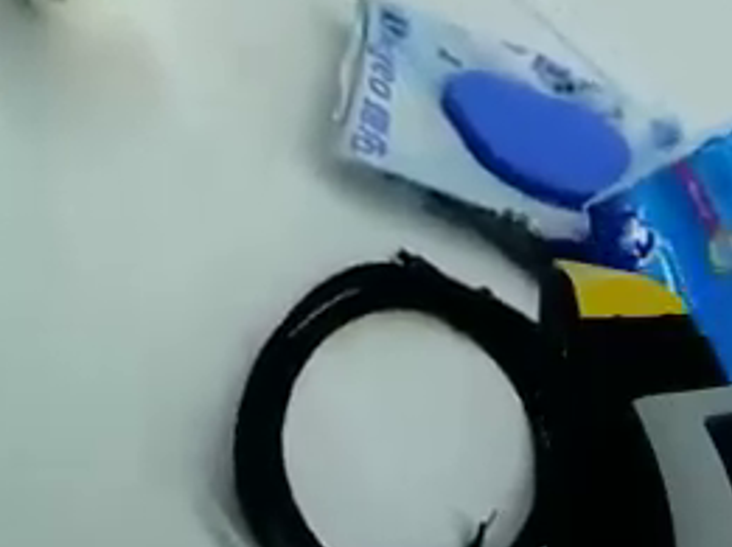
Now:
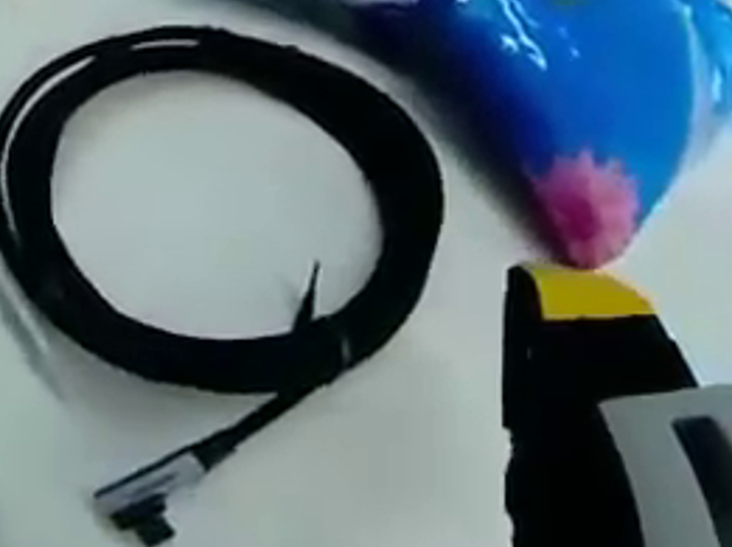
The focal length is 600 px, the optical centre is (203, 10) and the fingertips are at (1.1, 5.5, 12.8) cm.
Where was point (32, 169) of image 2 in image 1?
[265, 420]
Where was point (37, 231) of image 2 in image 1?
[266, 481]
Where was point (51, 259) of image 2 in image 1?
[277, 509]
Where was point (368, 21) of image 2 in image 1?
[541, 247]
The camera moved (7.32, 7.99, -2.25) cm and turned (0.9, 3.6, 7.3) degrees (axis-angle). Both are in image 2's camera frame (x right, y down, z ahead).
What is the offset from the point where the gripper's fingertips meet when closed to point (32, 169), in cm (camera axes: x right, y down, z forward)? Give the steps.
Match in image 1: (265, 420)
Lens distortion: too large to triangulate
Depth by eye ≈ 15.7 cm
Right of the camera ≈ -4.8 cm
Down from the camera ≈ 4.4 cm
From the fingertips = (right, down, depth) − fingertips = (-4.8, 4.4, 15.7) − (1.1, 5.5, 12.8) = (-5.9, -1.1, 2.9) cm
If I closed now, would that point be between the fingertips? no
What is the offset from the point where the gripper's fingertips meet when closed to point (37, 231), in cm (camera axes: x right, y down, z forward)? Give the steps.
Match in image 1: (266, 481)
Lens distortion: too large to triangulate
Depth by eye ≈ 14.2 cm
Right of the camera ≈ -4.3 cm
Down from the camera ≈ 5.7 cm
From the fingertips = (right, down, depth) − fingertips = (-4.3, 5.7, 14.2) − (1.1, 5.5, 12.8) = (-5.4, 0.2, 1.4) cm
If I closed now, would that point be between the fingertips? no
